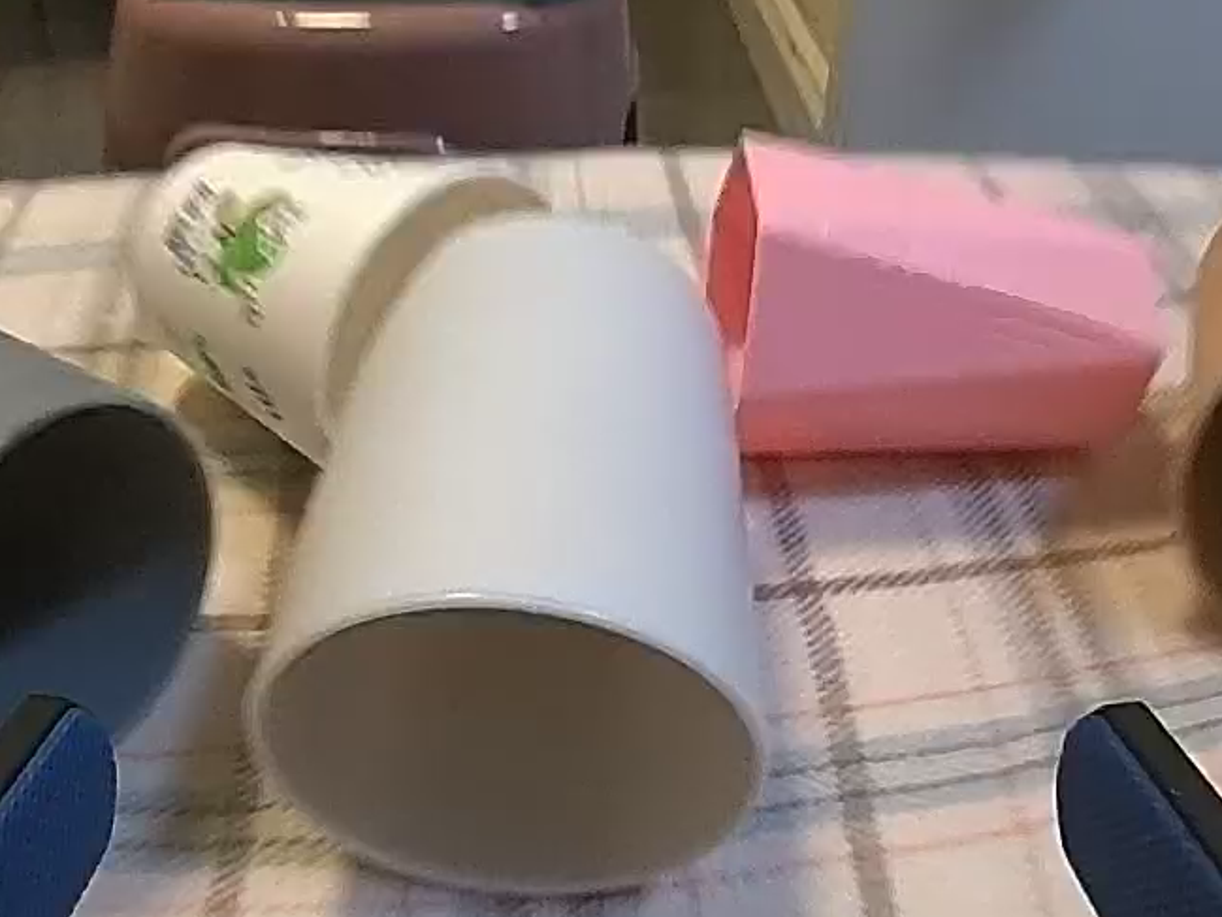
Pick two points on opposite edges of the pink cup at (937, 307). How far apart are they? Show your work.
Actual size ≈ 6.4 cm
Edge pixels: (934, 165), (941, 461)
Size in pixels = √((941 - 934)² + (461 - 165)²) = 296 px
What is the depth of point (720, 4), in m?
2.00
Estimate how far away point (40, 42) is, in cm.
179.8
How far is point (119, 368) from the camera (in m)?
0.27
